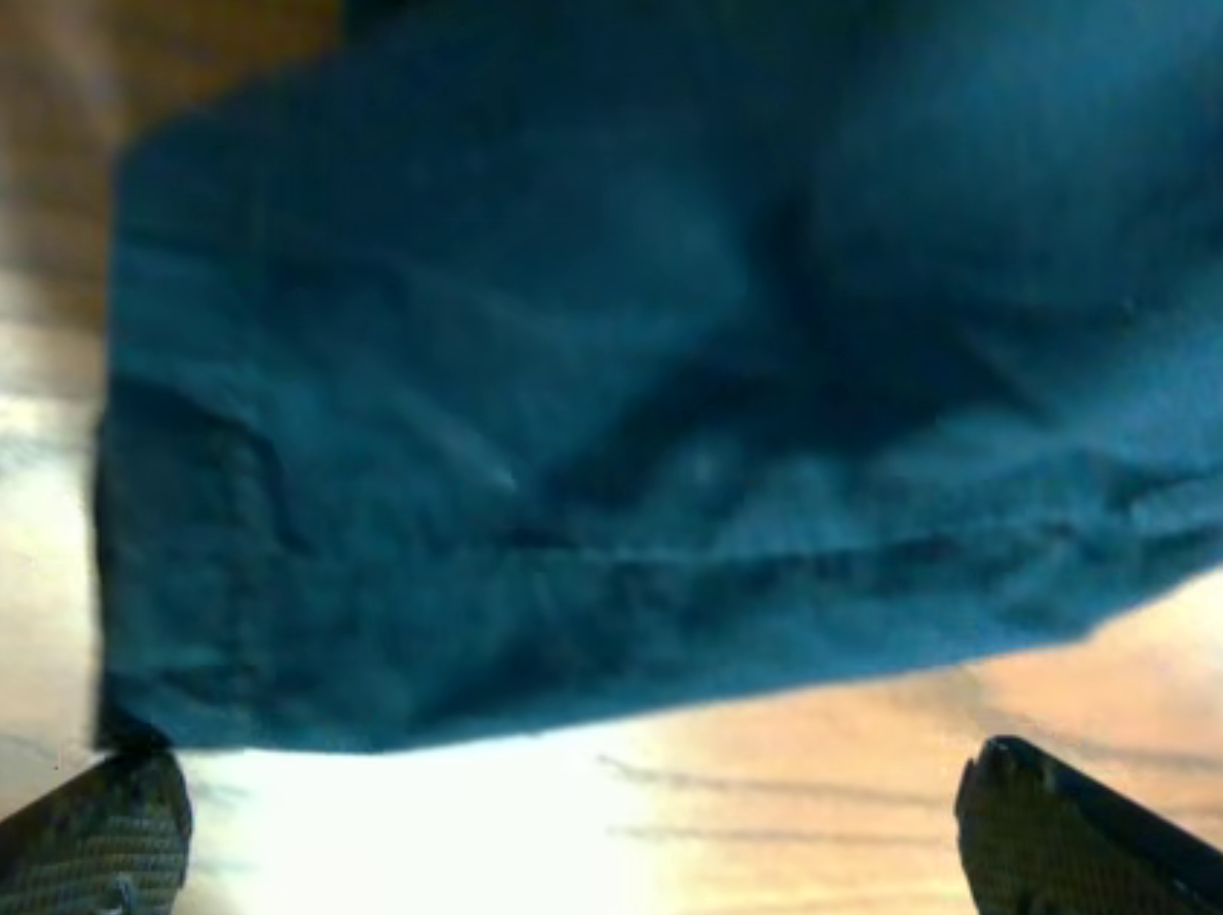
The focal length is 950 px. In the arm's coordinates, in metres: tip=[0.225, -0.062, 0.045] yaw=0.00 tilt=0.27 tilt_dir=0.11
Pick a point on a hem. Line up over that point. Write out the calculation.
Hem: pixel (509, 602)
Where the gripper would land: (472, 523)
Error right in the picture ≈ 0.005 m
Error up in the picture ≈ -0.015 m
Picture right, in the arm's axes = (cos(yaw), sin(yaw)) = (cos(0.00), sin(0.00)) = (1.000, 0.000)
Picture up, in the arm's axes = (-sin(yaw), cos(yaw)) = (0.000, 1.000)
Move = error right × picture right + error up × picture up = 0.005 × (1.000, 0.000) + (-0.015) × (0.000, 1.000) = (0.005, -0.015) m
Goal = tip + move = (0.225, -0.062) + (0.005, -0.015) = (0.230, -0.077) m
Distance to move = √(0.005² + (-0.015)²) = 0.016 m
Lined up already (within 0.02 m)? 0.016 < 0.02, so yes
